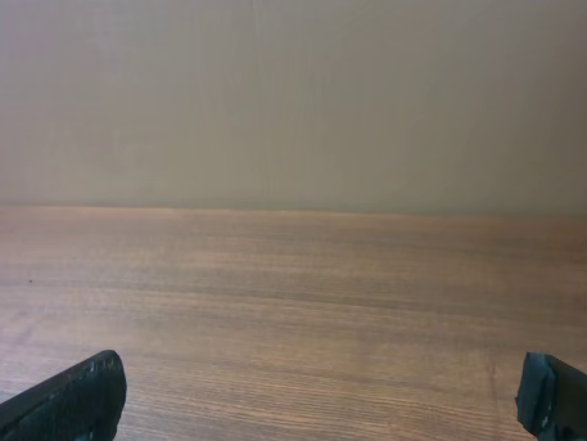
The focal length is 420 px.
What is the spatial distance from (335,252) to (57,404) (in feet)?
1.508

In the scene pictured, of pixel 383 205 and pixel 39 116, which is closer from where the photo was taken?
pixel 383 205

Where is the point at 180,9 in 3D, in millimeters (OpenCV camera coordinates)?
(-155, -291, 587)

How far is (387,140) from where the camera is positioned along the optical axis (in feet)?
1.935

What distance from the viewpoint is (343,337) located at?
14.99 inches

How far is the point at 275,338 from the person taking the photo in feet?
1.278

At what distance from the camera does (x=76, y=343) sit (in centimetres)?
41.4

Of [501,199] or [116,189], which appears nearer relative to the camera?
[501,199]

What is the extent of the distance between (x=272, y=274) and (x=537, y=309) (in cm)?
28.2

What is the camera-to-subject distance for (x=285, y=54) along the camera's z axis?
0.576m

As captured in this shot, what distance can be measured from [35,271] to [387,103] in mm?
510

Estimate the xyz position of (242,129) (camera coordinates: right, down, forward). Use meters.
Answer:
(-0.076, -0.138, 0.638)

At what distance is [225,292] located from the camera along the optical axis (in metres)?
0.468

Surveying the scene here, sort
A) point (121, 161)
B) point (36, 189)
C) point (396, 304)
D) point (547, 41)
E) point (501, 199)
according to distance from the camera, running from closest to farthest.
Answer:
1. point (396, 304)
2. point (547, 41)
3. point (501, 199)
4. point (121, 161)
5. point (36, 189)

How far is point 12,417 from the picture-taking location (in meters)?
0.067

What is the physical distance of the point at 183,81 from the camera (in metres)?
0.630

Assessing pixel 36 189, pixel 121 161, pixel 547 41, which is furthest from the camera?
pixel 36 189

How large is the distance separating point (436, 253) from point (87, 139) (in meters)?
0.580

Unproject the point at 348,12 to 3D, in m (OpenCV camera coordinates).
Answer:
(0.072, -0.270, 0.533)

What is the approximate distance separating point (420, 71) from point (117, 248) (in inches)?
18.73

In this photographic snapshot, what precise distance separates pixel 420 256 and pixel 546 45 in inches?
12.06

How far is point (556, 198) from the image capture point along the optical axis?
1.839 ft

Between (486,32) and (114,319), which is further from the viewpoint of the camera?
(486,32)
